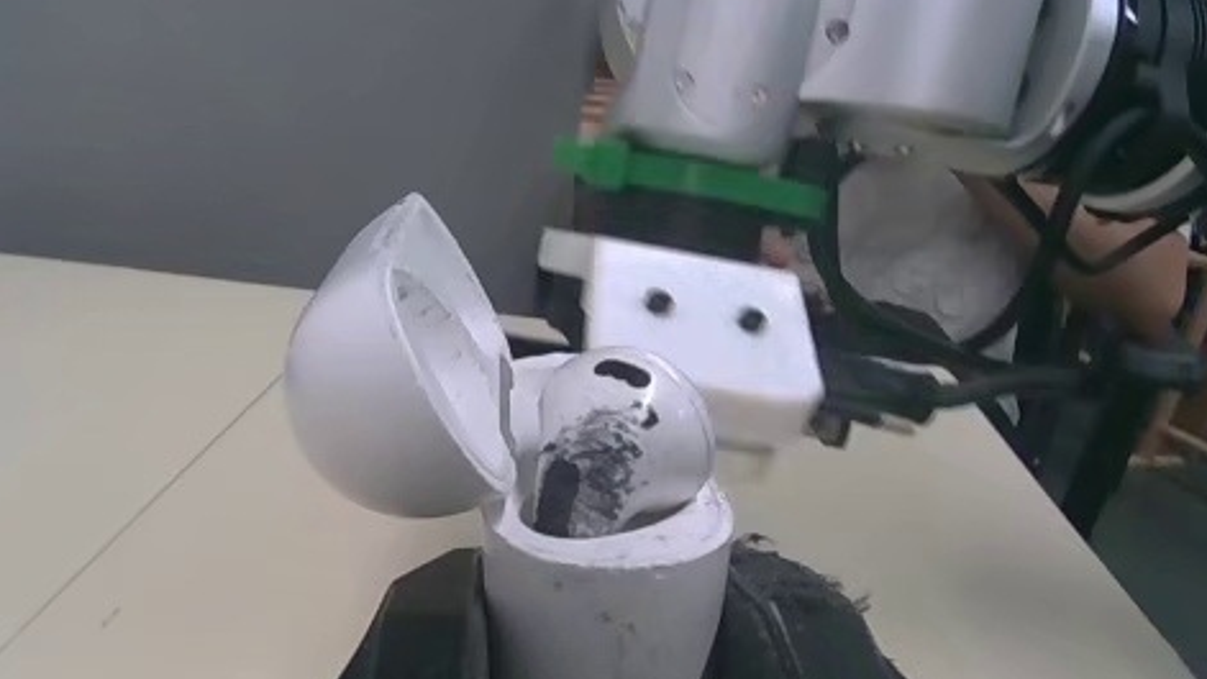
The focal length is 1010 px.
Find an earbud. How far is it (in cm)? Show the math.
Pixel: (629, 447)
Edges: (624, 349), (624, 529)
Size in the image = 529 - 349 = 180 px
Real size: about 1.5 cm
Distance = focal length * real size / size in the image = 1010 * 1.5 / 180 = 8.4 cm
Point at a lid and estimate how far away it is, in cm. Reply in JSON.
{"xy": [401, 362], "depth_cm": 7.9}
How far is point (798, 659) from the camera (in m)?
0.07
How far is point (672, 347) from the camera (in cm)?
19.8
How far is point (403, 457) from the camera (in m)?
0.08
